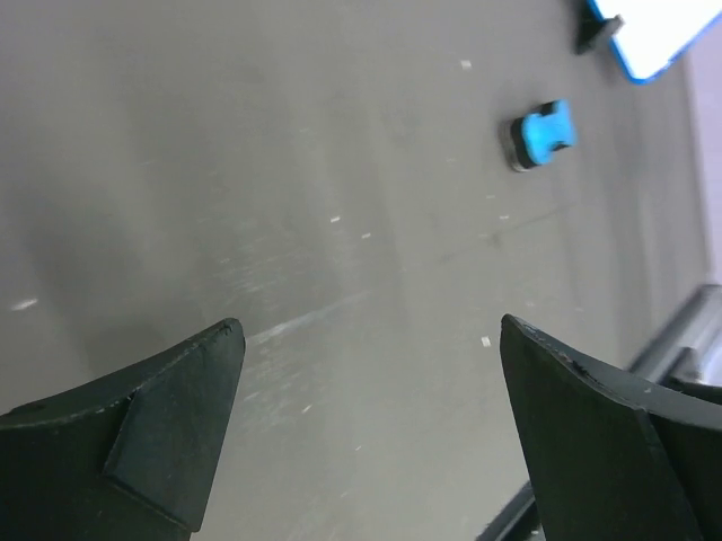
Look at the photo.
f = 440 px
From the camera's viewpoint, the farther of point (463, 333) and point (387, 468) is point (463, 333).
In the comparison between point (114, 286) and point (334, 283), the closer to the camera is point (114, 286).
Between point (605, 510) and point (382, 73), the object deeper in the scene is point (382, 73).
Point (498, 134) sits 31.4cm from the camera.
